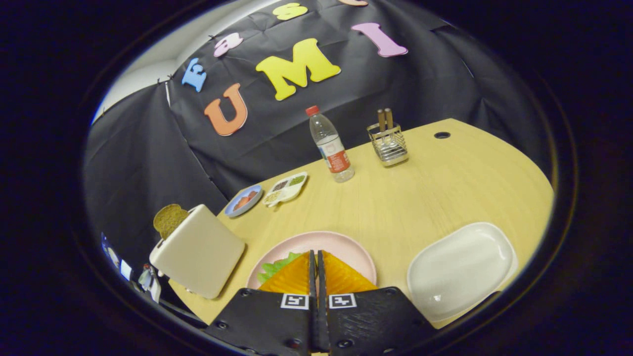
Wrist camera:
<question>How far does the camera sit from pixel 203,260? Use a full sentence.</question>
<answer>In this image, the depth of pixel 203,260 is roughly 212 millimetres.</answer>
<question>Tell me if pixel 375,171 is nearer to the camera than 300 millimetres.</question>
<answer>no</answer>
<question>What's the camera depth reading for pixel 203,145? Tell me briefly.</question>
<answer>In camera coordinates, pixel 203,145 has a depth of 817 millimetres.</answer>
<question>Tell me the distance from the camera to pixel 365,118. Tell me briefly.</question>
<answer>Pixel 365,118 appears at a camera distance of 682 millimetres.</answer>
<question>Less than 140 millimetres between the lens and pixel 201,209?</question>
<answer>no</answer>
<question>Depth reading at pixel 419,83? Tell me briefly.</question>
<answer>By my estimate, pixel 419,83 is 517 millimetres from the camera.</answer>
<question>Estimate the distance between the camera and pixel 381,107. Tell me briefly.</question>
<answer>The range from the camera to pixel 381,107 is 639 millimetres.</answer>
